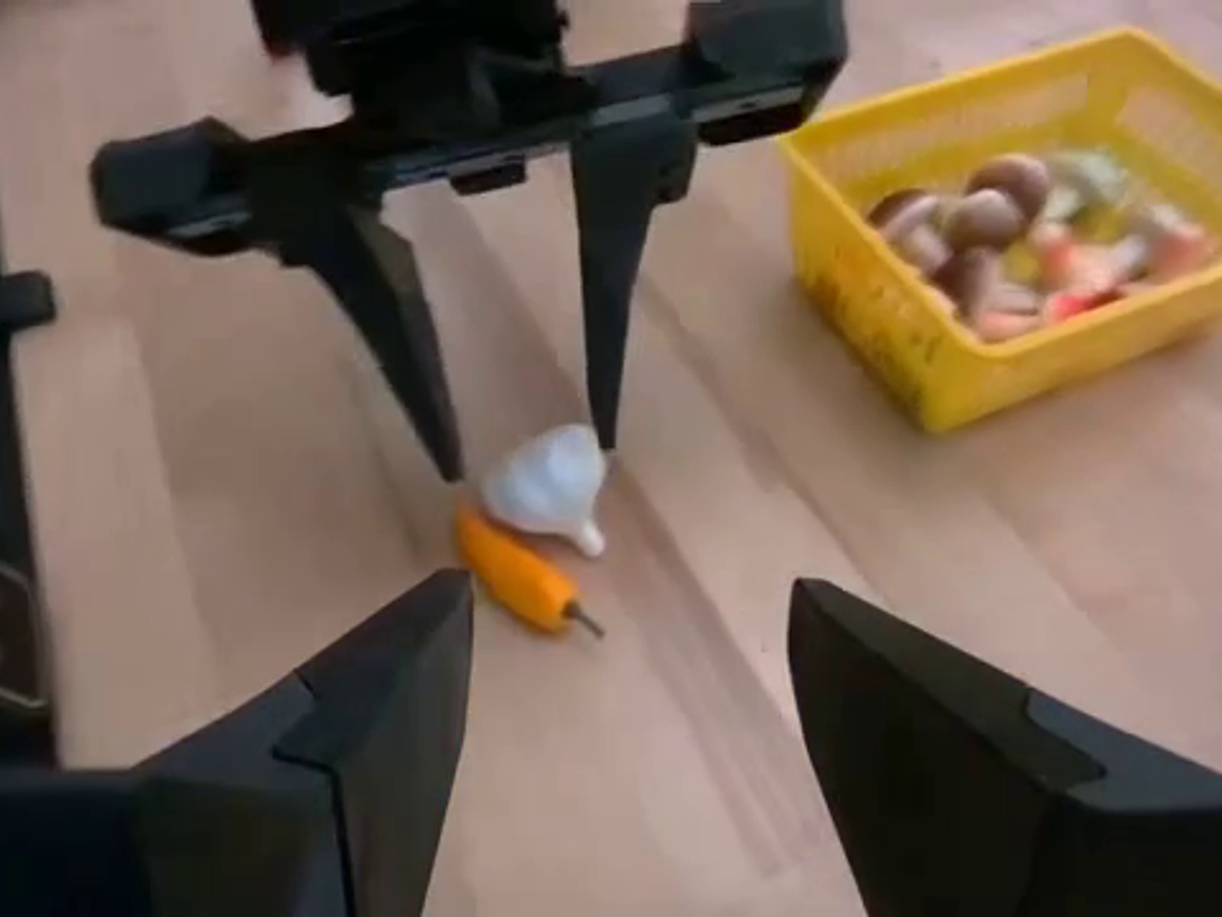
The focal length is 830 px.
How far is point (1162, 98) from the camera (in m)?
0.292
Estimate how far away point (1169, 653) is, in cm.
23.0
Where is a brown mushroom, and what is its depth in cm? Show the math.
Position in the image: (905, 212)
Opposite edges: (889, 193), (946, 258)
Span in the image = sqrt((946 - 889)^2 + (258 - 193)^2) = 86 px
Actual span ≈ 3.1 cm
Depth = focal length * actual span / span in the image = 830 * 3.1 / 86 = 29.9 cm
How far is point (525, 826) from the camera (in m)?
0.213
